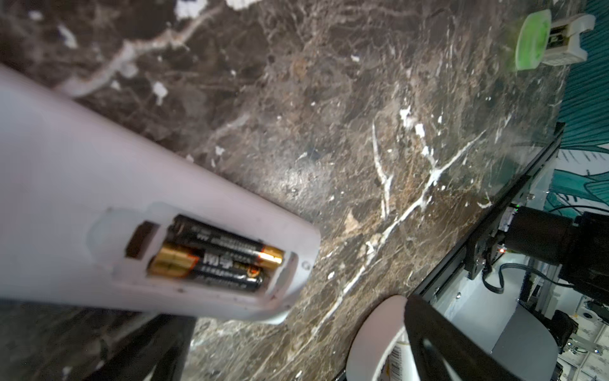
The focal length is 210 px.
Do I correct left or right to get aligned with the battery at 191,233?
left

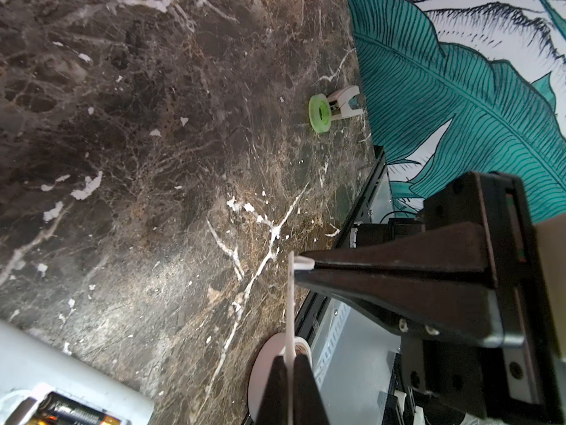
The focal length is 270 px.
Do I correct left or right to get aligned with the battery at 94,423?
left

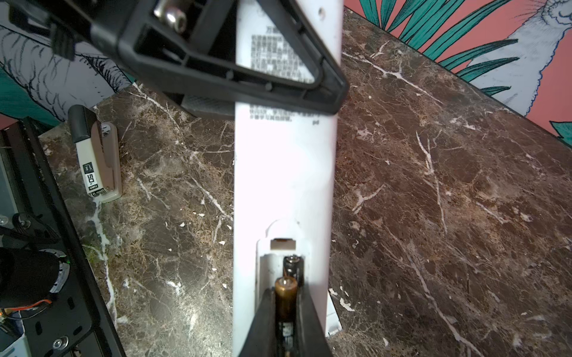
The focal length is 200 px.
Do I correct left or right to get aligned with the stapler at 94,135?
left

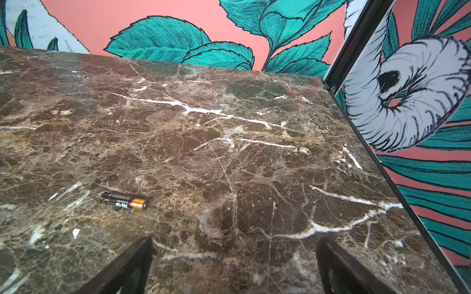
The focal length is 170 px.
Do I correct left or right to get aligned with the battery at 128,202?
left

